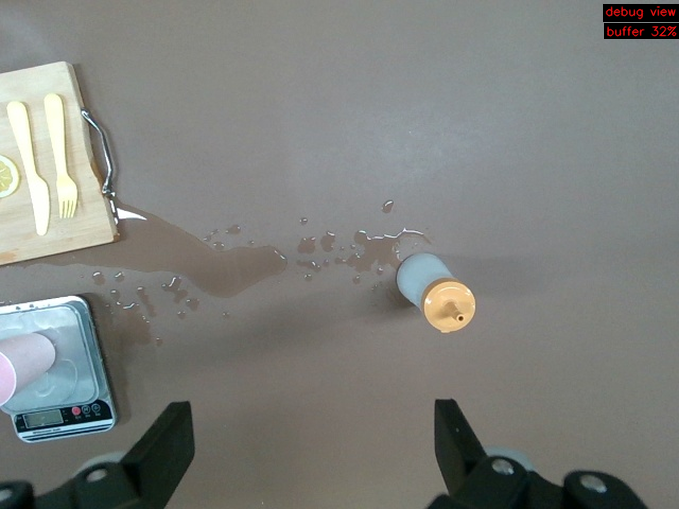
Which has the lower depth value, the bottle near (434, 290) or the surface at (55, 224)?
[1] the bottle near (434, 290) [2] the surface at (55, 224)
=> [1] the bottle near (434, 290)
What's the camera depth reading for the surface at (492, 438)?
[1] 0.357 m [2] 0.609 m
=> [2] 0.609 m
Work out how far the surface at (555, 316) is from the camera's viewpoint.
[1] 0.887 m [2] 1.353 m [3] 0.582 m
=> [3] 0.582 m
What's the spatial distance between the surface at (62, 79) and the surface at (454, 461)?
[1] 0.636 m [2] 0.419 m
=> [1] 0.636 m
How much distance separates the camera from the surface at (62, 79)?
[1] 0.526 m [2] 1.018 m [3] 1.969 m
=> [1] 0.526 m
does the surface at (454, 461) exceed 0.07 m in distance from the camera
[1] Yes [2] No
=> [1] Yes
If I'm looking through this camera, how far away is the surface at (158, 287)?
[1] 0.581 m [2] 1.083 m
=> [1] 0.581 m
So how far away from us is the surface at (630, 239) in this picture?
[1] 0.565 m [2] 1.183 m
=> [1] 0.565 m
